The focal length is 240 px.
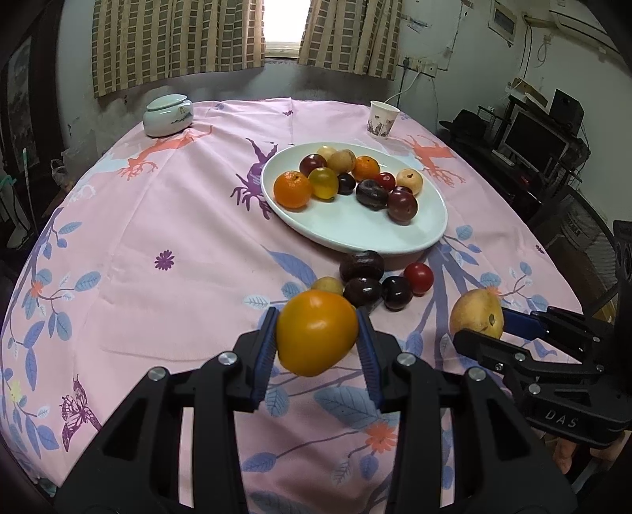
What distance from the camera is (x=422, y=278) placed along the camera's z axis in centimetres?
22.5

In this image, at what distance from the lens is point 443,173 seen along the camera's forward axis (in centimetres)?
44.1

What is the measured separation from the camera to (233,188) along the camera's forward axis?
0.312 metres

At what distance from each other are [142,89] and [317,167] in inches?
48.27

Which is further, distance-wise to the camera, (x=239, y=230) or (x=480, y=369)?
(x=239, y=230)

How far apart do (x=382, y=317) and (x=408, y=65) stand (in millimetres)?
1354

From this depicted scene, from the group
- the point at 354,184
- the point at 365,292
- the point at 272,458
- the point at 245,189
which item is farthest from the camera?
the point at 354,184

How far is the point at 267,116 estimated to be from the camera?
54.4 cm

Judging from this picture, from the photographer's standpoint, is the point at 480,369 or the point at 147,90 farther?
the point at 147,90

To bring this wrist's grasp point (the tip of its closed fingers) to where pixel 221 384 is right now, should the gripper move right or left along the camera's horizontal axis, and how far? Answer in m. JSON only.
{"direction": "left", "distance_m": 0.030}

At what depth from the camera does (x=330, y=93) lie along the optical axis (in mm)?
1051

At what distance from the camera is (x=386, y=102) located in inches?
42.31

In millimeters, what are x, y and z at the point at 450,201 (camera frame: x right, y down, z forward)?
(233, -86, 370)

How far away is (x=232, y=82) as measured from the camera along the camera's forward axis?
92.1 cm

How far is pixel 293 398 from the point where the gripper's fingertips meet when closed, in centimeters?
8.2

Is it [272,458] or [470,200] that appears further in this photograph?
[470,200]

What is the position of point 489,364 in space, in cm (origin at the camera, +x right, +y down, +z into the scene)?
(10.0, 6.5, 10.2)

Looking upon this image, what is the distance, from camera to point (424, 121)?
119.0 centimetres

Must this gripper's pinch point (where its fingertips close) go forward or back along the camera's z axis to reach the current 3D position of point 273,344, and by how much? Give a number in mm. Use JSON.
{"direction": "back", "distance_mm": 31}

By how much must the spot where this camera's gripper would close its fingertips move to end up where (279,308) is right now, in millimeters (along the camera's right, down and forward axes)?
(-32, 16, 81)

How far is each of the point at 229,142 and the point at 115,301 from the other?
363 millimetres

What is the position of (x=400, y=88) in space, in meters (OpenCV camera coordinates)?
(0.457, -0.876, 1.044)

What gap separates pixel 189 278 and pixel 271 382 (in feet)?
0.425

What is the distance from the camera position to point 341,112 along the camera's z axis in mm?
622

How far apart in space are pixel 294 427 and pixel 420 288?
0.173 metres

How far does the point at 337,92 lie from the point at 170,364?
1290 mm

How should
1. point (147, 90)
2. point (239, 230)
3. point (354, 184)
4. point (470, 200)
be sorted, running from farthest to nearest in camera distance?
point (147, 90) → point (470, 200) → point (354, 184) → point (239, 230)
